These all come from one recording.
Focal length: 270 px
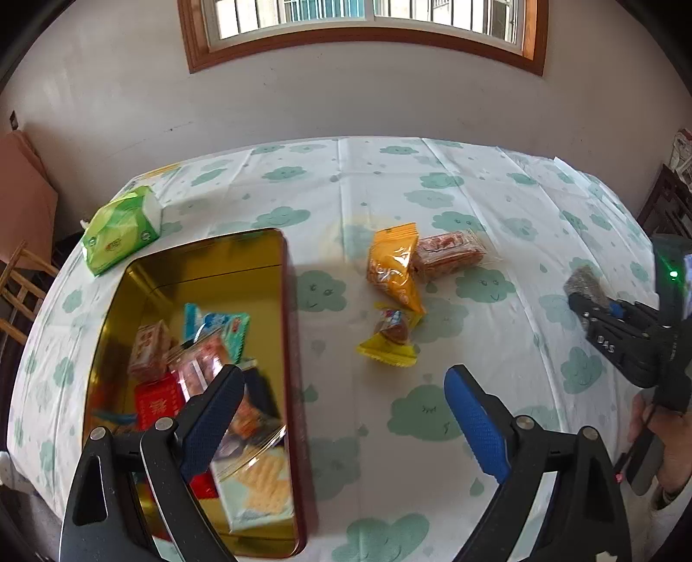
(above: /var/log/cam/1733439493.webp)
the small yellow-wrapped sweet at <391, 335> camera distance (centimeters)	18
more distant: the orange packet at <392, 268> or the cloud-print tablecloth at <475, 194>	cloud-print tablecloth
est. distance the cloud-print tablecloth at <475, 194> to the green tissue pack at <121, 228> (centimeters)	50
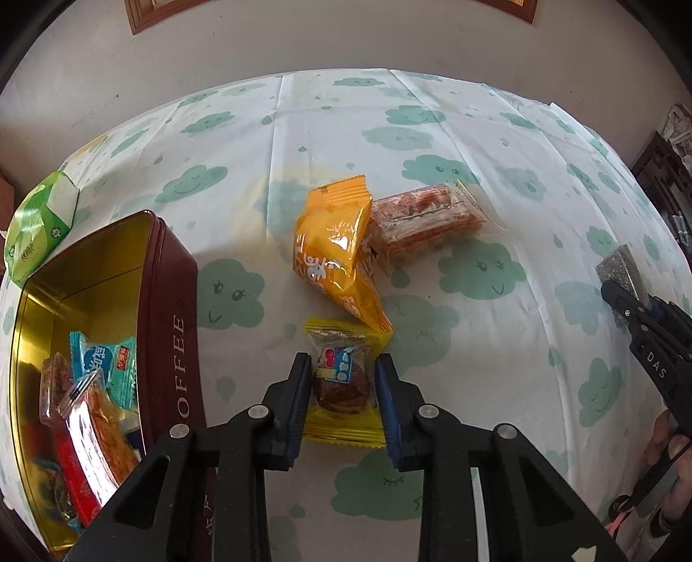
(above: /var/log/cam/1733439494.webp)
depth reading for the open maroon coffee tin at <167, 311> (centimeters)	11
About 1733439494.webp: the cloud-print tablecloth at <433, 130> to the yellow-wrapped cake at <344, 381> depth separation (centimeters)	12
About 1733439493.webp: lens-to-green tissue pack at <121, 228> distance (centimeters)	26
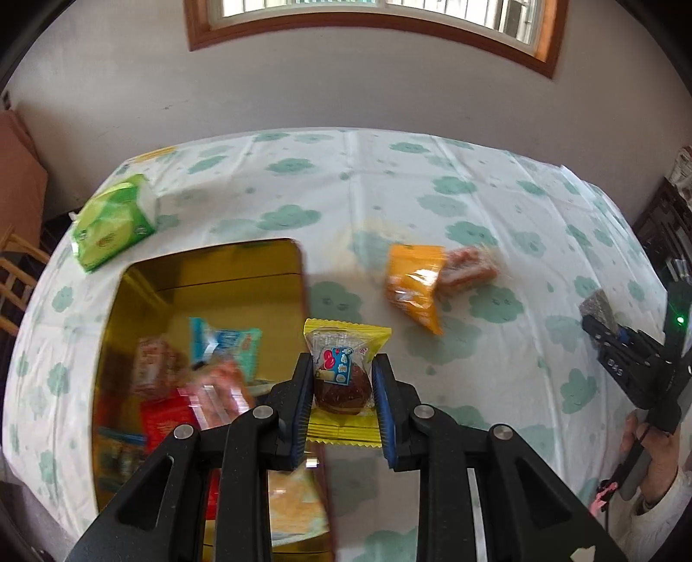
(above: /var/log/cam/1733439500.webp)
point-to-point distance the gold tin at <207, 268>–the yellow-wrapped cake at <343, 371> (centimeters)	17
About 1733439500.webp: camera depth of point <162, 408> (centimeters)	16
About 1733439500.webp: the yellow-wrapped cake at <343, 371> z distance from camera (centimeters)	11
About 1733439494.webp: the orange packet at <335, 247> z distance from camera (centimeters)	11
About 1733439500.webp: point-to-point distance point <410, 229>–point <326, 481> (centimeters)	25
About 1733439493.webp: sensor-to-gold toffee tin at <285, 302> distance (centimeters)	17
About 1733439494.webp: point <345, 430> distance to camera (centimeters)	10
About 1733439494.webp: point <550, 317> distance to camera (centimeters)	14
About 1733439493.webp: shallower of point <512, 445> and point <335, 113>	point <512, 445>
